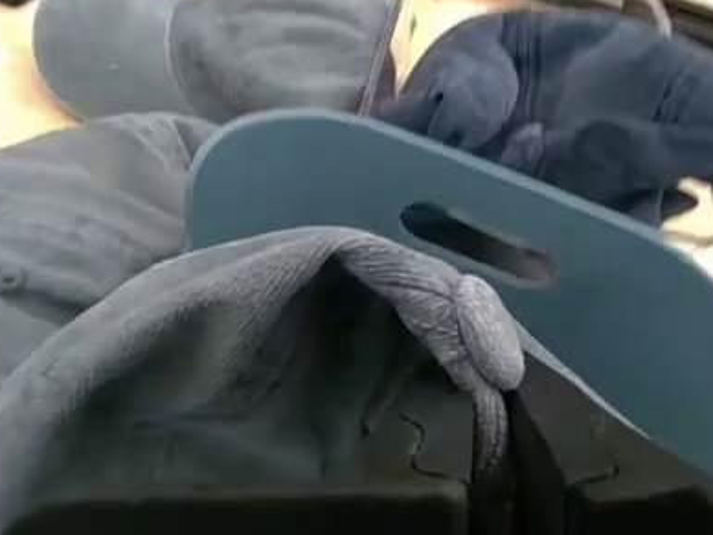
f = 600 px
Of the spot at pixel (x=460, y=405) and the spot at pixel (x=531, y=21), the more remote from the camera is the spot at pixel (x=531, y=21).
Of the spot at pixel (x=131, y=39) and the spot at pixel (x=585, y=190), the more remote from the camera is the spot at pixel (x=131, y=39).
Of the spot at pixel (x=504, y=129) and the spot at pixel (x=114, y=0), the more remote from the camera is the spot at pixel (x=114, y=0).
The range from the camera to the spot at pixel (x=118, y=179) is 238 mm.
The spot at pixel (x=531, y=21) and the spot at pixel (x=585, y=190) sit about 105 mm from each other.
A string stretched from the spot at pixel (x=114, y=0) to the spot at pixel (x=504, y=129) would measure 249 mm.
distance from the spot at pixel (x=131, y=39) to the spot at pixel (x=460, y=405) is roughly 336 mm
